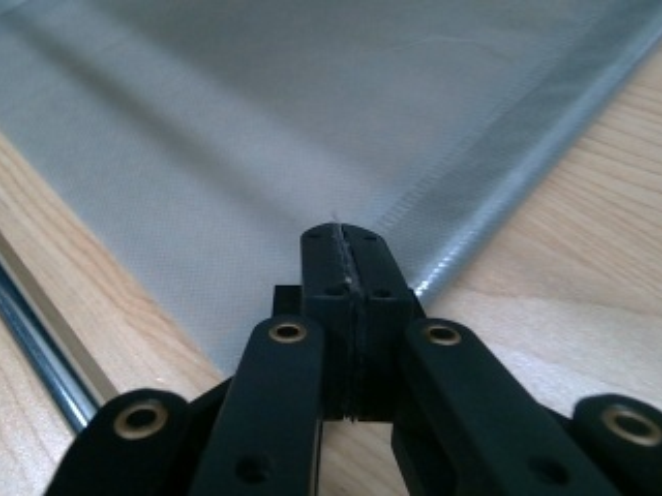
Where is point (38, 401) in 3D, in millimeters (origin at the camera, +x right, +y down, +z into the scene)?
(-75, 39, 109)

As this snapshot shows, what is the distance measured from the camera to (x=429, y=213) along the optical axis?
11.7 centimetres

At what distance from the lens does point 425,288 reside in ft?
0.330

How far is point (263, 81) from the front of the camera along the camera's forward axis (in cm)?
16.9

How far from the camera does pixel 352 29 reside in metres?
0.182

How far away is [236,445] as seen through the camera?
0.050m

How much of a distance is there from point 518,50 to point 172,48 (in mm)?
137

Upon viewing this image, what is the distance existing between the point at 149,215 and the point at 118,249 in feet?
0.047

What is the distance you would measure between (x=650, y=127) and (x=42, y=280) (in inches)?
7.59

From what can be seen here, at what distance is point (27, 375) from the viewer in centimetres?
11.3

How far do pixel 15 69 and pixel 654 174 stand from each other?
24.5cm

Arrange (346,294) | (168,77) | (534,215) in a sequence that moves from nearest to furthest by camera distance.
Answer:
(346,294)
(534,215)
(168,77)

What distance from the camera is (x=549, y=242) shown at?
0.126m

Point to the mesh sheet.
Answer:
(278, 133)

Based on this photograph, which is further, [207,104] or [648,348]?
[207,104]

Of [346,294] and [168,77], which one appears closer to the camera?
[346,294]

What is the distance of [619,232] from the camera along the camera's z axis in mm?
126

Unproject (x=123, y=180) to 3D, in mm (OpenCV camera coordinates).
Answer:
(-71, -23, 148)
